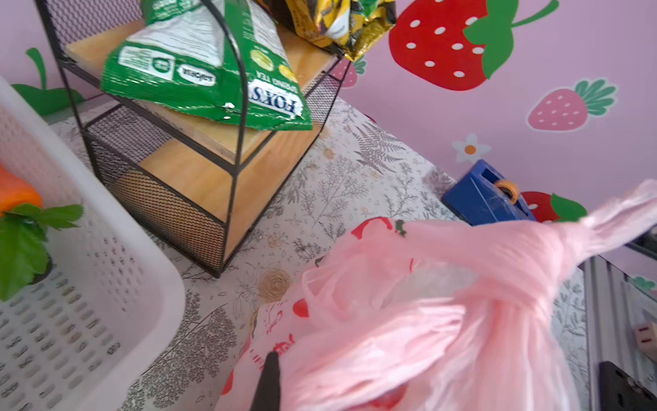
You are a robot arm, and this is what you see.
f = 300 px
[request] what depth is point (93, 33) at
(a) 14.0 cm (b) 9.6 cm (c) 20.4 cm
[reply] c
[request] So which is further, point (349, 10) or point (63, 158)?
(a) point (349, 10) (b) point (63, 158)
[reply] a
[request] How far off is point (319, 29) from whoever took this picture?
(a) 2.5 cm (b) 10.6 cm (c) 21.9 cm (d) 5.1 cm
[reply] c
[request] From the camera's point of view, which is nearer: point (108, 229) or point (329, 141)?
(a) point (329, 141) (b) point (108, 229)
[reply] b
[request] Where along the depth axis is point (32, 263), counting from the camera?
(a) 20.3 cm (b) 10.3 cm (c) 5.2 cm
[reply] a
